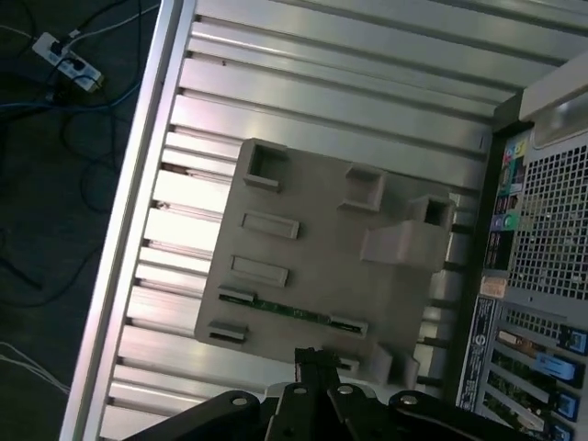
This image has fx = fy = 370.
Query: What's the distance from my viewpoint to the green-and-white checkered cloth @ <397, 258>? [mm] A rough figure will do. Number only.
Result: no green-and-white checkered cloth visible
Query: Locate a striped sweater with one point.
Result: not in this picture
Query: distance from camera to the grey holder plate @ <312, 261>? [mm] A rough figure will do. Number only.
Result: 360
